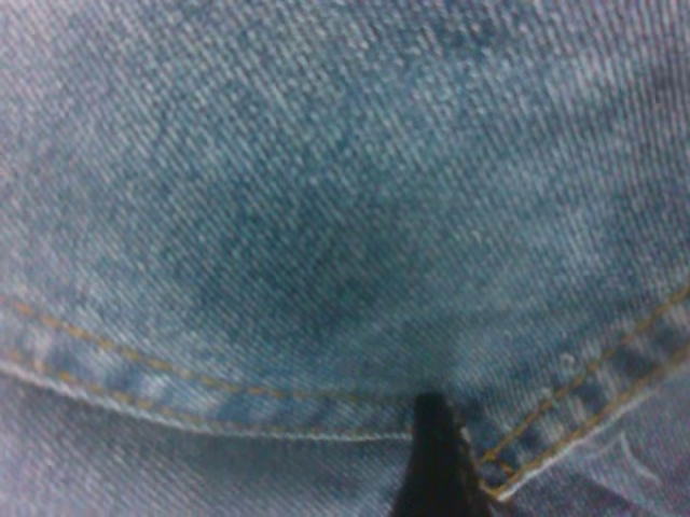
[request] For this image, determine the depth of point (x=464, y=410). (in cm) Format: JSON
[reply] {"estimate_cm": 11.7}
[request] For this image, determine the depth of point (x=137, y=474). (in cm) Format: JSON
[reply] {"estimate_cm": 10.8}
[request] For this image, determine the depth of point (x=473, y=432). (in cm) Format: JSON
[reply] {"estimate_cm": 10.8}
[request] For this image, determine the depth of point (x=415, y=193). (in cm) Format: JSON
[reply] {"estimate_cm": 10.4}
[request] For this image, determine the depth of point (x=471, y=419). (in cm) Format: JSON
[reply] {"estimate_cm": 11.7}
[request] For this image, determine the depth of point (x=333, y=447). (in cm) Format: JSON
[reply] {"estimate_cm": 11.5}
